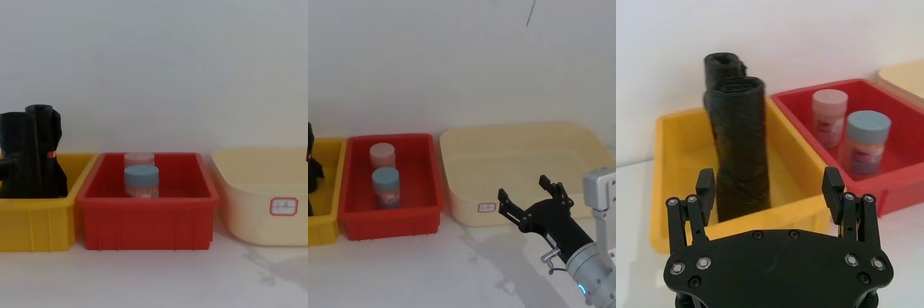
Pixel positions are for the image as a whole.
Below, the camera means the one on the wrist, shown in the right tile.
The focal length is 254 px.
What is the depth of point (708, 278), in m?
0.097
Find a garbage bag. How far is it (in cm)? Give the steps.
Position in the image: (740, 148)
Opposite edges: (717, 149), (766, 147)
Span in pixels = sqrt((766 - 717)^2 + (149 - 147)^2) = 49 px
Actual span ≈ 4.7 cm
Distance = focal length * actual span / span in pixels = 254 * 4.7 / 49 = 24.4 cm
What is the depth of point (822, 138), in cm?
39.3
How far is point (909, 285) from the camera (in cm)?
23.6
